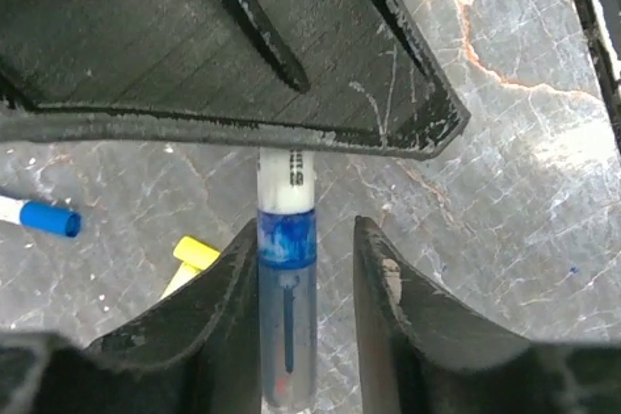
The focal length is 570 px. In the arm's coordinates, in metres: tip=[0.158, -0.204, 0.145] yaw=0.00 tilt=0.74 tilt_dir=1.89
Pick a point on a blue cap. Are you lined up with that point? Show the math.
Blue cap: pixel (45, 217)
Where the gripper would land if lowered vertically: (390, 148)
Gap right in the image ≈ -0.192 m
Gap up in the image ≈ -0.045 m
Image right, in the arm's axes = (cos(yaw), sin(yaw)) = (cos(0.00), sin(0.00)) = (1.000, 0.000)
Image up, in the arm's axes = (-sin(yaw), cos(yaw)) = (0.000, 1.000)
Move = gap right · image right + gap up · image up = -0.192 · (1.000, 0.000) + (-0.045) · (0.000, 1.000) = (-0.192, -0.045) m
New position = tip + move = (0.158, -0.204) + (-0.192, -0.045) = (-0.034, -0.249) m
Distance to move = √((-0.192)² + (-0.045)²) = 0.197 m
Lined up (within 0.02 m)? 0.197 ≥ 0.02, so no
